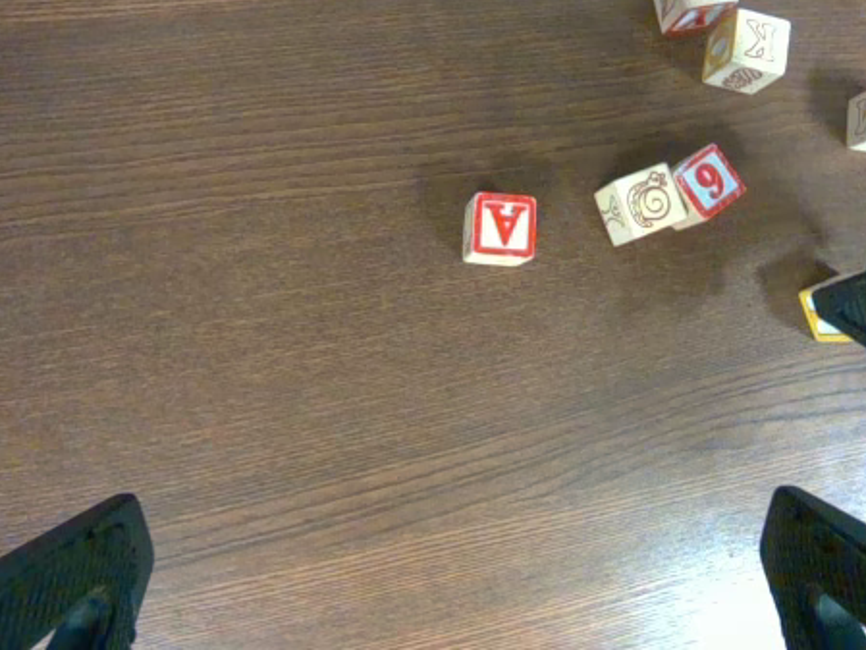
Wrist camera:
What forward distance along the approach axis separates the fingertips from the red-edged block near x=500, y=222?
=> 210 millimeters
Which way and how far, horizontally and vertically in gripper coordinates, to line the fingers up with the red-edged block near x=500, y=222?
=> 19 millimeters right, then 23 millimeters down
